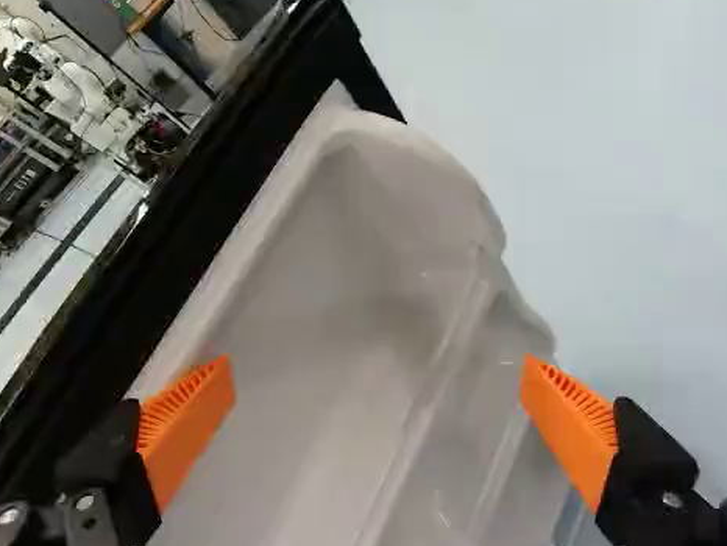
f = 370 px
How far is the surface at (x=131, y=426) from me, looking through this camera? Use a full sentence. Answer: The surface at (x=131, y=426) appears at a camera distance of 0.13 m.
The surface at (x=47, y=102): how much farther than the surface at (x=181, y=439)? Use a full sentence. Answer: The depth of the surface at (x=47, y=102) exceeds that of the surface at (x=181, y=439) by 2.12 m.
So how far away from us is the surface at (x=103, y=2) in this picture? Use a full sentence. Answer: From the lens, the surface at (x=103, y=2) is about 2.58 m away.
